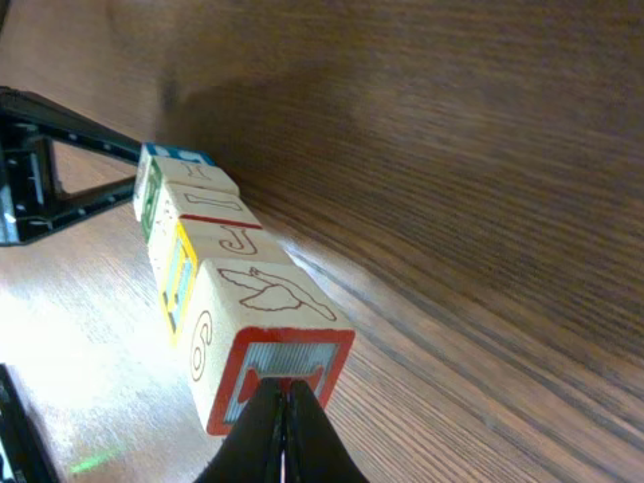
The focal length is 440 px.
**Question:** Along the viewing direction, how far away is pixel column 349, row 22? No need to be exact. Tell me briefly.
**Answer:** I'd estimate 16 cm.

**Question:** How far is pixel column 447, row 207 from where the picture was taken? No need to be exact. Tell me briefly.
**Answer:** The camera is 14 cm from pixel column 447, row 207.

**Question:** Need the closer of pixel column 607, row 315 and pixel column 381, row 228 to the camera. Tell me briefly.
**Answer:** Pixel column 607, row 315 is the nearer one.

